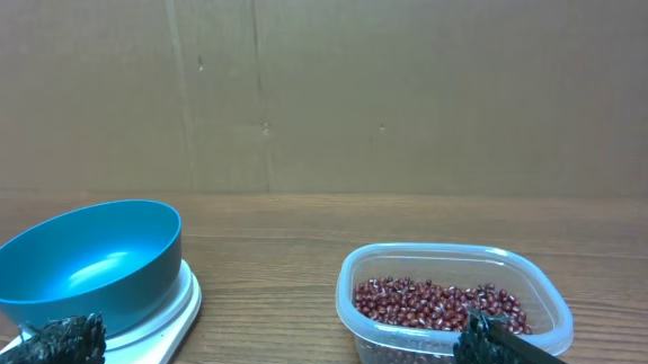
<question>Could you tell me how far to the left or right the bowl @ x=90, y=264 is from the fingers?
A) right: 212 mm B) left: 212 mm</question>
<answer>B</answer>
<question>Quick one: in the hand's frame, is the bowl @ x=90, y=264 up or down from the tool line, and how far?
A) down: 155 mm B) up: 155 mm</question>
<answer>A</answer>
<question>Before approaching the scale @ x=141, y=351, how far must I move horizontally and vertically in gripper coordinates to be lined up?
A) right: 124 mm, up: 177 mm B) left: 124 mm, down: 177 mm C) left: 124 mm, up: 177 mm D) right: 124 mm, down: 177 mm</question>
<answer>B</answer>
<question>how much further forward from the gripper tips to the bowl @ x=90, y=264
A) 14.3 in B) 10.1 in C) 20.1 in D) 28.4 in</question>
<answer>B</answer>
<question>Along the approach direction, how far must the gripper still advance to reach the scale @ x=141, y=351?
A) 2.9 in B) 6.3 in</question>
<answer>B</answer>
